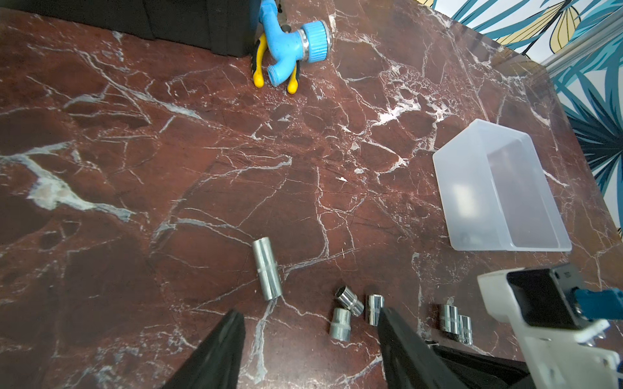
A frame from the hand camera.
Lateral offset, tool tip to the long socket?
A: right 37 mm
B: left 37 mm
B: left 37 mm
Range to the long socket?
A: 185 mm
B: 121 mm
A: 185 mm
